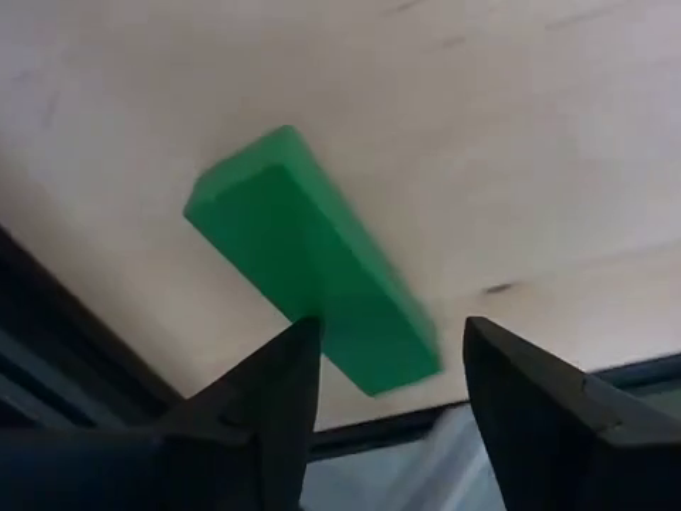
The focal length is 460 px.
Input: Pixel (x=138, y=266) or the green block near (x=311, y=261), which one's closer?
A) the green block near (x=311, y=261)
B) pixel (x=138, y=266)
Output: A
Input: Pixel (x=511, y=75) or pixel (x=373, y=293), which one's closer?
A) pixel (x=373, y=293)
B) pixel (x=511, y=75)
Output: B
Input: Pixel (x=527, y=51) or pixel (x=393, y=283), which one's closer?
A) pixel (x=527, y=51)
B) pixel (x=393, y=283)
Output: A
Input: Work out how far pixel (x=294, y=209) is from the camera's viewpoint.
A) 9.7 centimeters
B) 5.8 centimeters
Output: A
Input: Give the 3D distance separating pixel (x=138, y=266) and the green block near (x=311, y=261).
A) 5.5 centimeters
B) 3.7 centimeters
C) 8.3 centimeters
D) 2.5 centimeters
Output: A
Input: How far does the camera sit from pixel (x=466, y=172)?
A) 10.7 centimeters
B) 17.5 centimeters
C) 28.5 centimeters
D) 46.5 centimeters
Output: A
